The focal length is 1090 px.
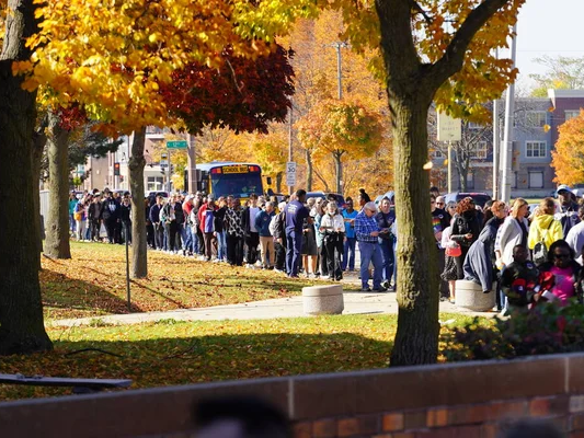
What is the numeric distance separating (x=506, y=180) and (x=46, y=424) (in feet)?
71.4

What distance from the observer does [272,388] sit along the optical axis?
5.39 metres

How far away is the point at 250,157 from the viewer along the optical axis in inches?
2579

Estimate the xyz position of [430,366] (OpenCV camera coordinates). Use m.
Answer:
(0.75, 0.80, 5.87)

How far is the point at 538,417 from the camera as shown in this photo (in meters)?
6.02

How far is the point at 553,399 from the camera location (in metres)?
6.12

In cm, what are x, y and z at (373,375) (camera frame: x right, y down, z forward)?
(42, 82, 568)

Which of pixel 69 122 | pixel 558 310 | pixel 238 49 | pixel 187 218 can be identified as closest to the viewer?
pixel 558 310

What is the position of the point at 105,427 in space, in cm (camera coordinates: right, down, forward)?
(-88, 98, 511)

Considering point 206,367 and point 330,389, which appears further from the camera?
point 206,367

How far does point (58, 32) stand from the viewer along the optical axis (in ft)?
36.0

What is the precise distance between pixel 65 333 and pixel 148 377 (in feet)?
15.1

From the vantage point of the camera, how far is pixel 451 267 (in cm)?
1762

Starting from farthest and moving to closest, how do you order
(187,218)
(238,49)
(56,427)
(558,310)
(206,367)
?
(187,218), (238,49), (206,367), (558,310), (56,427)

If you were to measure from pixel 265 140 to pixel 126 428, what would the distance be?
5448 cm

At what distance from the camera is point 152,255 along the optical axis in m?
31.7

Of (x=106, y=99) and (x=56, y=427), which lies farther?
(x=106, y=99)

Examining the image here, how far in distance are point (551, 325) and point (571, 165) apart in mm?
72971

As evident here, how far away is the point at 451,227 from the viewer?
17572mm

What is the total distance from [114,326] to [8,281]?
420 cm

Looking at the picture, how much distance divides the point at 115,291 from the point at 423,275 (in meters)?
11.9

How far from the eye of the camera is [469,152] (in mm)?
67222

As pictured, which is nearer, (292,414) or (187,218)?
(292,414)
